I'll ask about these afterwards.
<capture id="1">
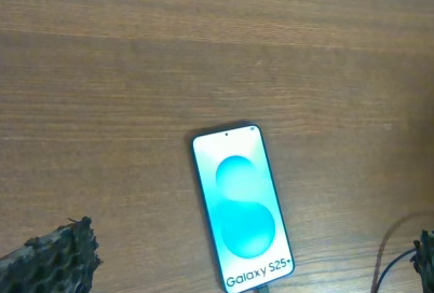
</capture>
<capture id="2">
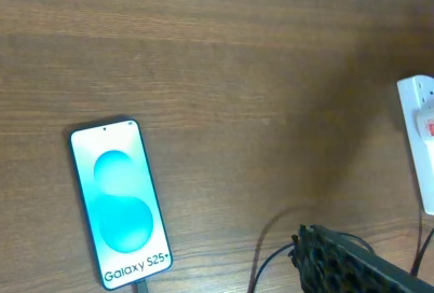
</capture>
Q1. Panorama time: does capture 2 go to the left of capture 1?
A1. No

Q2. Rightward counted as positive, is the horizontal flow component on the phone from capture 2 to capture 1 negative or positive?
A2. Positive

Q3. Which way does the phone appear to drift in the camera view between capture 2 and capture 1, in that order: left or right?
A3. Right

